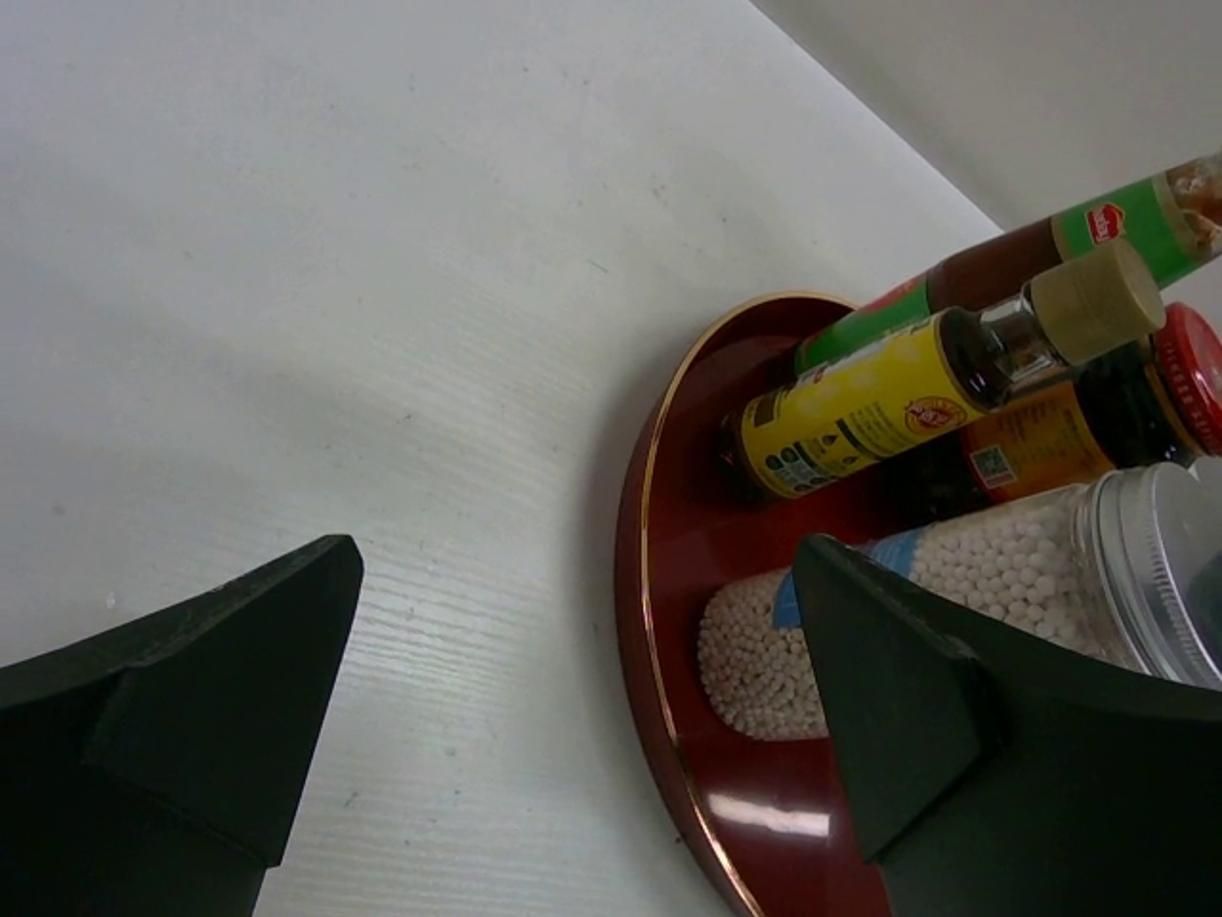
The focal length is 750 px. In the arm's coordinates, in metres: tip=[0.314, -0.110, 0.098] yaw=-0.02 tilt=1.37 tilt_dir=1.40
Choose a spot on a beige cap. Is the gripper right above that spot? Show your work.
Beige cap: at (1096, 300)
Going straight down, the gripper lands at: (401, 632)
Gap right in the picture ≈ 0.125 m
Gap up in the picture ≈ 0.078 m
Picture right, in the arm's axes = (cos(yaw), sin(yaw)) = (cos(-0.02), sin(-0.02)) = (1.000, -0.020)
Picture up, in the arm's axes = (-sin(yaw), cos(yaw)) = (0.020, 1.000)
Move = gap right * picture right + gap up * picture up = 0.125 * (1.000, -0.020) + 0.078 * (0.020, 1.000) = (0.127, 0.075) m
Target = tip + move = (0.314, -0.110) + (0.127, 0.075) = (0.441, -0.035) m
Length of the move = sqrt(0.127^2 + 0.075^2) = 0.147 m
Lined up (within 0.02 m)? 0.147 >= 0.02, so no
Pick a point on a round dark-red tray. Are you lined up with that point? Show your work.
Round dark-red tray: at (757, 807)
Going straight down, the gripper lands at: (401, 632)
Gap right in the picture ≈ 0.138 m
Gap up in the picture ≈ -0.045 m
Picture right, in the arm's axes = (cos(yaw), sin(yaw)) = (cos(-0.02), sin(-0.02)) = (1.000, -0.020)
Picture up, in the arm's axes = (-sin(yaw), cos(yaw)) = (0.020, 1.000)
Move = gap right * picture right + gap up * picture up = 0.138 * (1.000, -0.020) + (-0.045) * (0.020, 1.000) = (0.137, -0.048) m
Target = tip + move = (0.314, -0.110) + (0.137, -0.048) = (0.451, -0.158) m
Length of the move = sqrt(0.137^2 + (-0.048)^2) = 0.145 m
Lined up (within 0.02 m)? 0.145 >= 0.02, so no
